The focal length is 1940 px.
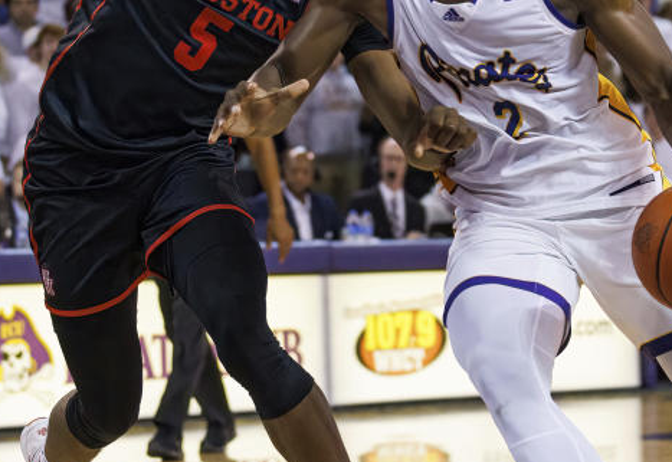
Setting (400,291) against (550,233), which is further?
(400,291)

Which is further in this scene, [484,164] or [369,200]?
[369,200]

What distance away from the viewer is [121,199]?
5.07 metres

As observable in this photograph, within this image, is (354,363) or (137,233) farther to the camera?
(354,363)

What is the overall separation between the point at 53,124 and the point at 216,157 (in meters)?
0.45

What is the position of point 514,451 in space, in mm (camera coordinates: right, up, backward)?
(389, -479, -4226)

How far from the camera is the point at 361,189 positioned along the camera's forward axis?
48.5 feet

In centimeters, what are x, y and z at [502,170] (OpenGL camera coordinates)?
(40, 14, -460)

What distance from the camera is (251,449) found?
9.58 metres

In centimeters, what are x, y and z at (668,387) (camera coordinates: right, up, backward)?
(231, -109, -1345)

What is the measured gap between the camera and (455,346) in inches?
172

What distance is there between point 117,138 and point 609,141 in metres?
1.31

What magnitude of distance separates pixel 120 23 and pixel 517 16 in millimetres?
1205

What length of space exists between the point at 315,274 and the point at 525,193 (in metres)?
7.34

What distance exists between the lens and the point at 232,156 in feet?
17.4

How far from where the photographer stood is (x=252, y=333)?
464 centimetres

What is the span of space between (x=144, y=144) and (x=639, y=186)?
131 centimetres

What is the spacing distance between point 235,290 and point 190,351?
436 centimetres

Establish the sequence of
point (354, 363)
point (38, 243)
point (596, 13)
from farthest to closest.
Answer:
point (354, 363) → point (38, 243) → point (596, 13)

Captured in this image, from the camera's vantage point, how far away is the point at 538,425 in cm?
422

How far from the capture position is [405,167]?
13363 millimetres

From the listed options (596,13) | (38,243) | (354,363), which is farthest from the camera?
(354,363)

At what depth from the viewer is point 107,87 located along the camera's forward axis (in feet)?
16.8
